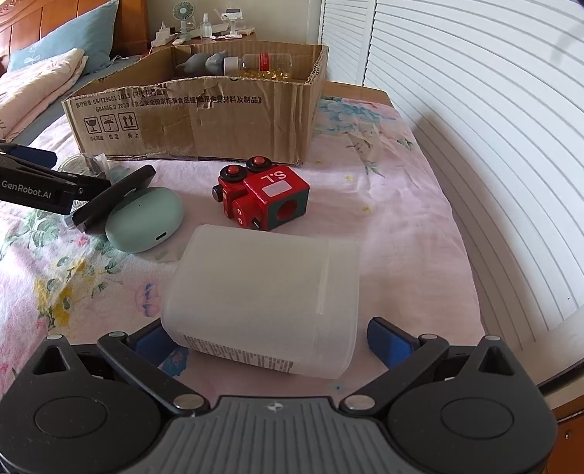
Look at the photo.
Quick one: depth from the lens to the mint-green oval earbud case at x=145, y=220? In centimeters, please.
About 16.9cm.
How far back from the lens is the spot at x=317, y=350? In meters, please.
About 0.098m from the camera.
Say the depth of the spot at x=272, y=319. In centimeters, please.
Maybe 10.1cm.
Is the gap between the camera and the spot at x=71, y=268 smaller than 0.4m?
yes
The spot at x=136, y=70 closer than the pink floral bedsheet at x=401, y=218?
no
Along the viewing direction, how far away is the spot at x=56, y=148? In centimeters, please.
Close to 28.3cm.
